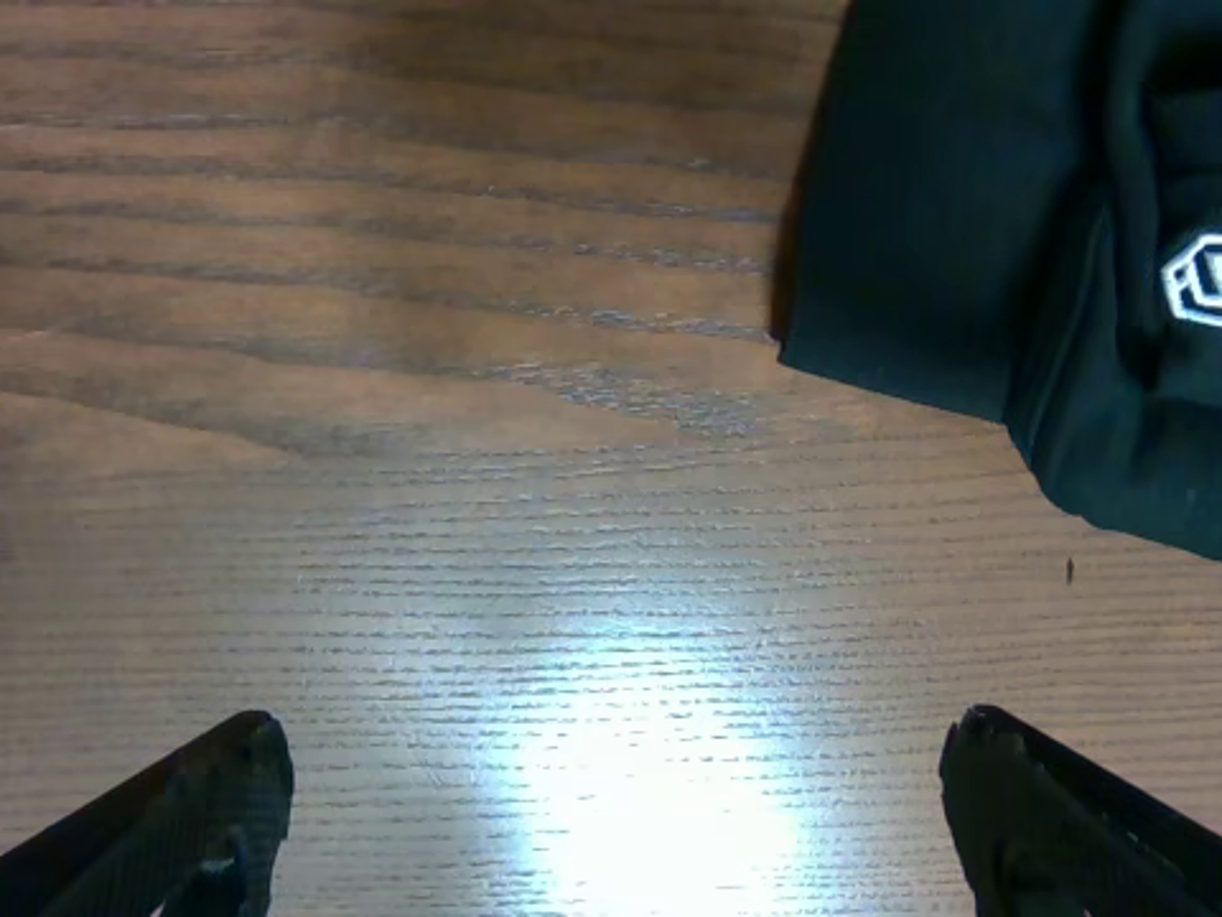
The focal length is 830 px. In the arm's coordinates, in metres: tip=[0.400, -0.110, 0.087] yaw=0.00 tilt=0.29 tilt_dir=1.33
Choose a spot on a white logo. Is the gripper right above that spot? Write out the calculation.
White logo: at (1220, 276)
Going straight down, the gripper lands at: (585, 535)
Offset right in the picture ~ 0.114 m
Offset up in the picture ~ 0.059 m
Picture right, in the arm's axes = (cos(yaw), sin(yaw)) = (cos(0.00), sin(0.00)) = (1.000, 0.000)
Picture up, in the arm's axes = (-sin(yaw), cos(yaw)) = (0.000, 1.000)
Move = offset right * picture right + offset up * picture up = 0.114 * (1.000, 0.000) + 0.059 * (0.000, 1.000) = (0.114, 0.059) m
Goal = tip + move = (0.400, -0.110) + (0.114, 0.059) = (0.514, -0.051) m
Distance to move = sqrt(0.114**2 + 0.059**2) = 0.128 m
Lined up (within 0.02 m)? 0.128 >= 0.02, so no
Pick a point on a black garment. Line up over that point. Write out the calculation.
Black garment: at (1062, 136)
Going straight down, the gripper lands at: (585, 535)
Offset right in the picture ~ 0.099 m
Offset up in the picture ~ 0.089 m
Picture right, in the arm's axes = (cos(yaw), sin(yaw)) = (cos(0.00), sin(0.00)) = (1.000, 0.000)
Picture up, in the arm's axes = (-sin(yaw), cos(yaw)) = (0.000, 1.000)
Move = offset right * picture right + offset up * picture up = 0.099 * (1.000, 0.000) + 0.089 * (0.000, 1.000) = (0.099, 0.089) m
Goal = tip + move = (0.400, -0.110) + (0.099, 0.089) = (0.499, -0.021) m
Distance to move = sqrt(0.099**2 + 0.089**2) = 0.133 m
Lined up before moving (within 0.02 m)? 0.133 >= 0.02, so no
